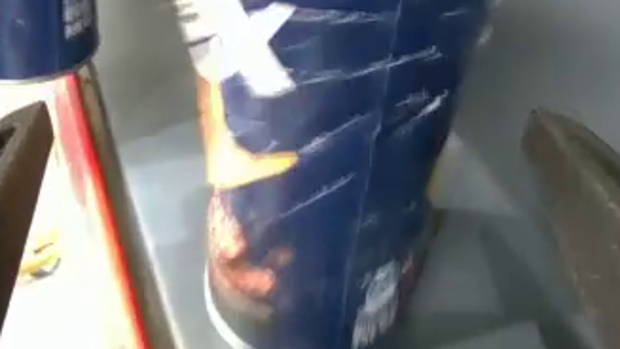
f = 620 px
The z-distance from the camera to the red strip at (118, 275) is 21.1 centimeters.
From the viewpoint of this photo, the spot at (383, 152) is 12.8 centimeters away.
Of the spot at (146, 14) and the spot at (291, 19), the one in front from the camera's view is the spot at (291, 19).
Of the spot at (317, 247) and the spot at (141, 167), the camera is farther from the spot at (141, 167).
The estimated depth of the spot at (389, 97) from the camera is 11.8 centimeters.
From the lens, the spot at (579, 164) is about 10.8 centimeters away.
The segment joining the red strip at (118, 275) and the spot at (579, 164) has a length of 15.6 centimeters.
